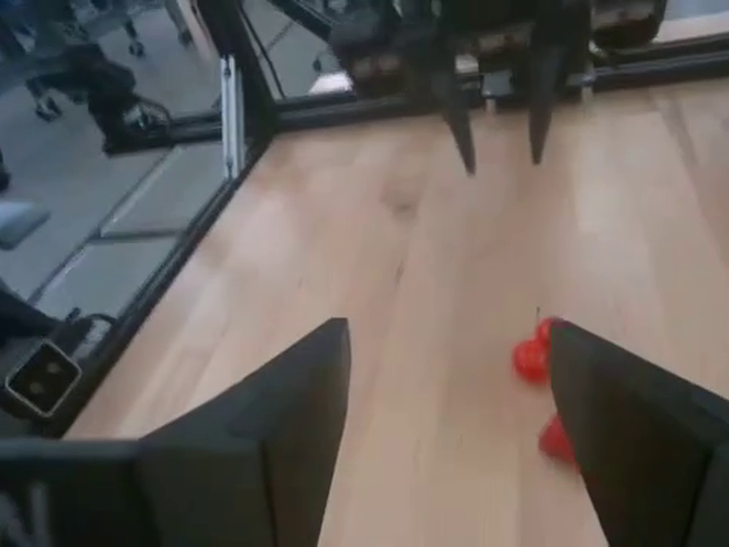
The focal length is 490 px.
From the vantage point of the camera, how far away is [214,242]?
0.539 m

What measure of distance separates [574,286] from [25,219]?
2.960ft

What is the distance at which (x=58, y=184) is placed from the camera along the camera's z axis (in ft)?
10.484

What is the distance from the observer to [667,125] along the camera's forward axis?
47.1 centimetres

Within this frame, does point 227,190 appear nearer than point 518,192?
No

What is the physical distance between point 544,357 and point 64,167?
149.82 inches

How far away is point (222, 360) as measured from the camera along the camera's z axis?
40.0cm

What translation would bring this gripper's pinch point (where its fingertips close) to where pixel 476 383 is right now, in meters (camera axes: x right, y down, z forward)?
(0.054, 0.054, 0.210)

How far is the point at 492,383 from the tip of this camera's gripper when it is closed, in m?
0.223

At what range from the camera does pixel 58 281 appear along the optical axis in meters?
2.308

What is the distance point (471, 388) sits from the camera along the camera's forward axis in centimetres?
31.7

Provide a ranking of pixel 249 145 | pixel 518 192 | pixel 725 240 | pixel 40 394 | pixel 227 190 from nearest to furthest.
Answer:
pixel 725 240 < pixel 40 394 < pixel 518 192 < pixel 227 190 < pixel 249 145

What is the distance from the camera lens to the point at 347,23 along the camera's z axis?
11.22 inches

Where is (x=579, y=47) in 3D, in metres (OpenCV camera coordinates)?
(0.116, -0.121, 0.255)

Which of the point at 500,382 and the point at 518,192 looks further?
the point at 518,192

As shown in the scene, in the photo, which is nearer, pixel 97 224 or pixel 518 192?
pixel 518 192

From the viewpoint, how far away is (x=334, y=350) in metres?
0.089

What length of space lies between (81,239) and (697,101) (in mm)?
2721

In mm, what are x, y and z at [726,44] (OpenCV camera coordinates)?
(408, -258, 519)

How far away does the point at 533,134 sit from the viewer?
255 millimetres

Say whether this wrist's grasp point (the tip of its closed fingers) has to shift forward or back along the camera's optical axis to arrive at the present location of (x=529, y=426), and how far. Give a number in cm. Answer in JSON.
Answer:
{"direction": "forward", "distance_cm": 17.8}

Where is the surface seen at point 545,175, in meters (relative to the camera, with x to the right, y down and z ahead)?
(0.176, -0.095, 0.465)

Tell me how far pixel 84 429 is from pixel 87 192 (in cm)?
301.8

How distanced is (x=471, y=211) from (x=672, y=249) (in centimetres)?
17.1

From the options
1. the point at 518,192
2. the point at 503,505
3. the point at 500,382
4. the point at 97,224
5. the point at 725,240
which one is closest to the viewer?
the point at 503,505

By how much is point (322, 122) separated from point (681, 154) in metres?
0.440

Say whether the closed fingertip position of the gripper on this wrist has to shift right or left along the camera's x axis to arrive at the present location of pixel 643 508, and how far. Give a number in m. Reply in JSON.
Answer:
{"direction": "right", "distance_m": 0.022}
